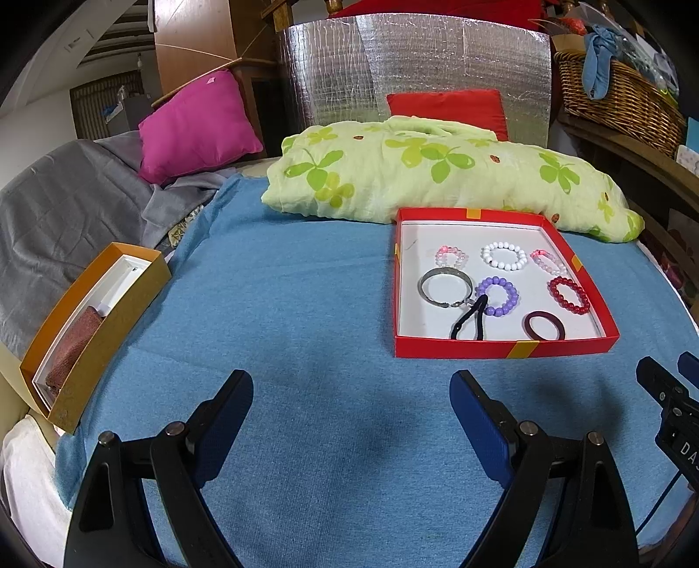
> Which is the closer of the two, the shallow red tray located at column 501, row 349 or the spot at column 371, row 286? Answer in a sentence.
Looking at the shallow red tray located at column 501, row 349 and the spot at column 371, row 286, the camera sits closer to the shallow red tray located at column 501, row 349.
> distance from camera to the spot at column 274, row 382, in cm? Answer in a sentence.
In camera coordinates, the spot at column 274, row 382 has a depth of 23.9 cm.
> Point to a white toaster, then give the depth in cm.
I can't find the white toaster in this picture.
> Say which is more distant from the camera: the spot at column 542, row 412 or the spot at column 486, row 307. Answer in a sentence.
Seen from the camera, of the spot at column 542, row 412 and the spot at column 486, row 307 the further one is the spot at column 486, row 307.
